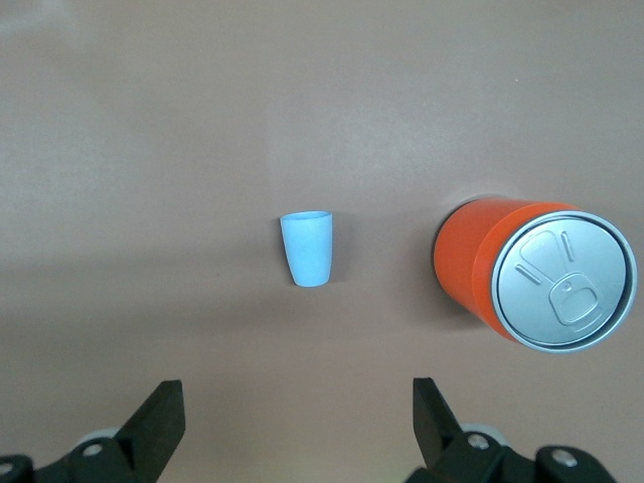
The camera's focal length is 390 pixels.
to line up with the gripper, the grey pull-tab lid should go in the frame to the left.
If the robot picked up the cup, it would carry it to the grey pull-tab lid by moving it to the right in the frame.
